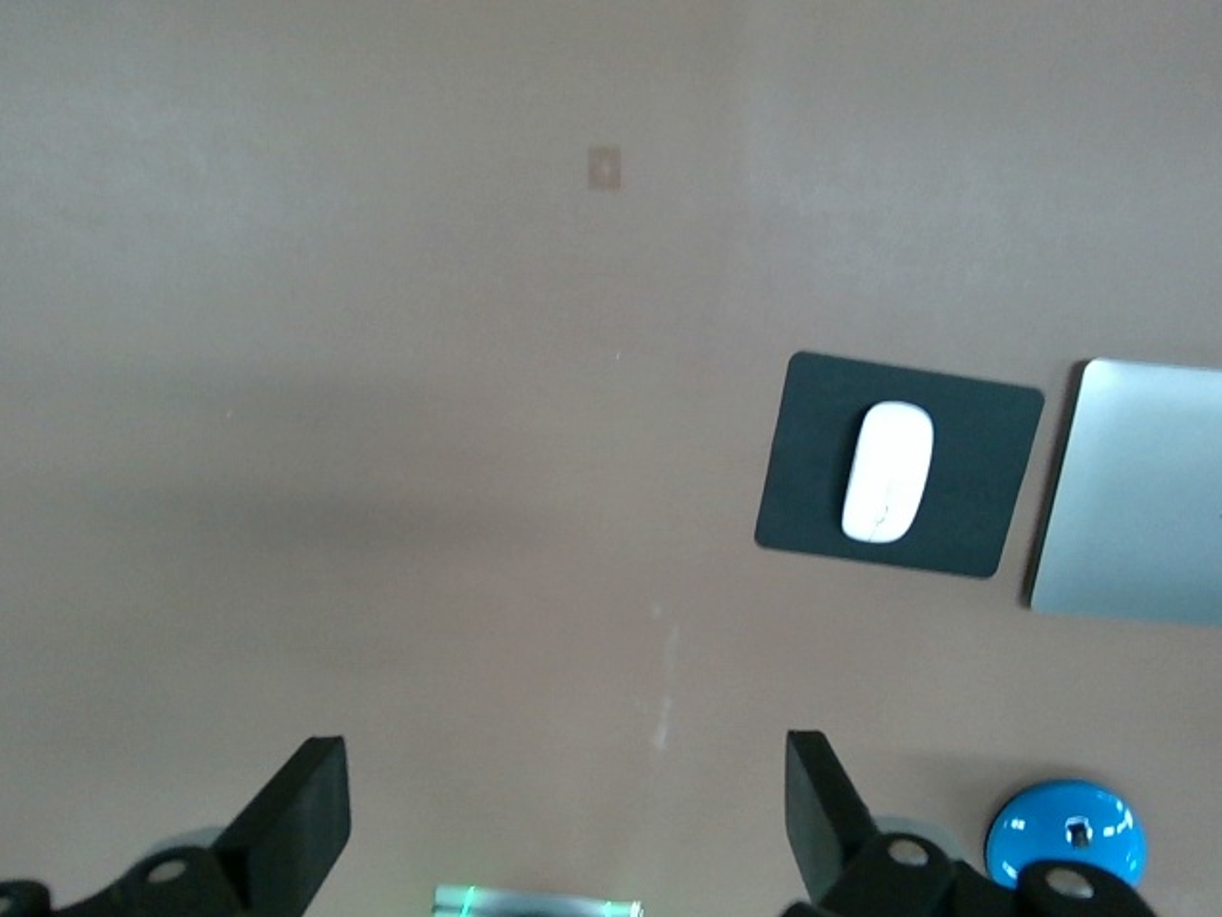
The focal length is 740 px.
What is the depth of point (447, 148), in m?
0.54
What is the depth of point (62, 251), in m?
0.55
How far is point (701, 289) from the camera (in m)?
0.56
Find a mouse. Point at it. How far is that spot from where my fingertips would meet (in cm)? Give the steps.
Where the fingertips would meet: at (570, 746), depth: about 16.4 cm
Mouse: at (888, 476), depth: about 58.5 cm
Ahead = object depth - fingertip depth = 58.5 - 16.4 = 42.1 cm
Right of the fingertips: about 22.6 cm
Down from the fingertips: about -5.4 cm
Straight-line distance = sqrt(ahead^2 + right^2 + down^2) = sqrt(42.1^2 + 22.6^2 + (-5.4)^2) = 48.1 cm
